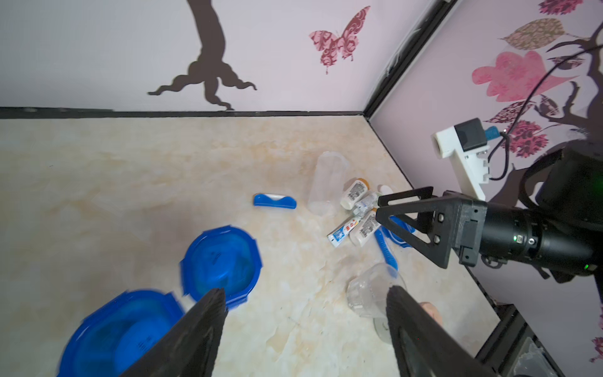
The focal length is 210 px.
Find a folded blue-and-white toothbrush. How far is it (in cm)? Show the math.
Position in the image: (274, 201)
Edges: (253, 199), (296, 202)
Apparent span = sqrt((296 - 253)**2 + (202 - 199)**2) = 43 px
True span ~ 9.7 cm
Distance from the camera = focal length * true span / apparent span = 210 * 9.7 / 43 = 47.4 cm
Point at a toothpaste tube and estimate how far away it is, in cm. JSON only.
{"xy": [342, 230], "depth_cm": 49.8}
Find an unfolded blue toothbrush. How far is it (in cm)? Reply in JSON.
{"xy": [384, 248], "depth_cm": 51.8}
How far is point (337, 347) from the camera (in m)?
0.373
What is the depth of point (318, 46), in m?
0.572
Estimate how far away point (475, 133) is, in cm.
23.2
